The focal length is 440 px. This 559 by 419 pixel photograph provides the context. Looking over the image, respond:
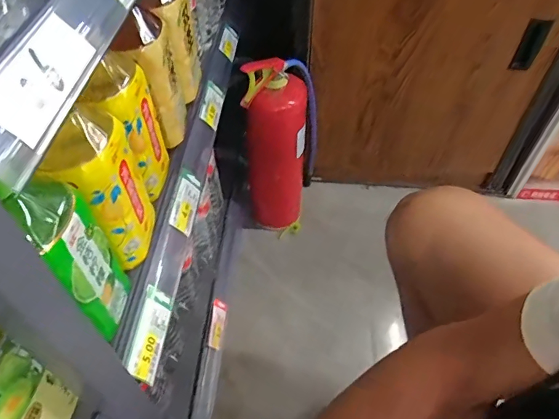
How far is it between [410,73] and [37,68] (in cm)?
81.9

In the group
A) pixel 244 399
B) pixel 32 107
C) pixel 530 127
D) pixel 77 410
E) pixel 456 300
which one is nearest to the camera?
pixel 32 107

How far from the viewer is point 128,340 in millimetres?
437

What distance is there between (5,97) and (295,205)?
3.132 feet

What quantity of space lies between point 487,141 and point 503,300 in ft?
2.081

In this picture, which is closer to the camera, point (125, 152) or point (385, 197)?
point (125, 152)

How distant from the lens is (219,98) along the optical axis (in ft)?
2.314

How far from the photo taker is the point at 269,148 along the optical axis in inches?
41.43

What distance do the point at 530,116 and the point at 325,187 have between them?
1.565ft

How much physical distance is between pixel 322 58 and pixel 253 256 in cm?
44.6

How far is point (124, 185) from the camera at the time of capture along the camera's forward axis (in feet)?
1.332

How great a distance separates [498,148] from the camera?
1034 millimetres

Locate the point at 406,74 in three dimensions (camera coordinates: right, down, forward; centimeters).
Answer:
(26.5, -28.4, 92.5)

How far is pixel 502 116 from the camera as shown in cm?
97.3

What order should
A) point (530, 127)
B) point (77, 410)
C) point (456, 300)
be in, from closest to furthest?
point (77, 410) → point (456, 300) → point (530, 127)

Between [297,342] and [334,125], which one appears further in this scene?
[334,125]

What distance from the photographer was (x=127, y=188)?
417 millimetres

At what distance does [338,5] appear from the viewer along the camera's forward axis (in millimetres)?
823

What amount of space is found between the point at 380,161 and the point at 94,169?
0.843 m

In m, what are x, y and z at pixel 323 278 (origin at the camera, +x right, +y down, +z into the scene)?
(0.096, 0.153, 1.001)

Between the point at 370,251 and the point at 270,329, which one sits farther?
the point at 370,251

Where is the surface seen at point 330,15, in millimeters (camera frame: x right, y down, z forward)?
(97, -373, 828)

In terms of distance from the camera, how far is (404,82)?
3.099 ft
